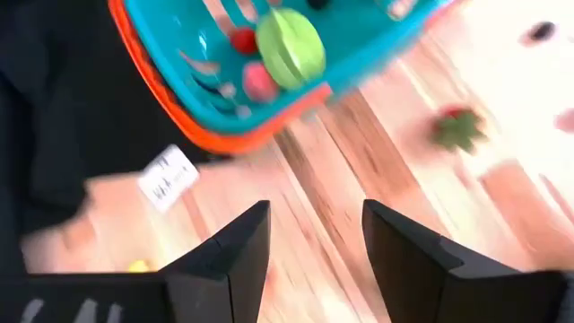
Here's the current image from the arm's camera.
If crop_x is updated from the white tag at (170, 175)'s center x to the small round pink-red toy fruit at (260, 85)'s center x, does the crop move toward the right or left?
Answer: right
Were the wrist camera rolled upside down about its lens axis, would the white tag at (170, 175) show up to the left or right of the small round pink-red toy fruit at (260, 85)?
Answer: right
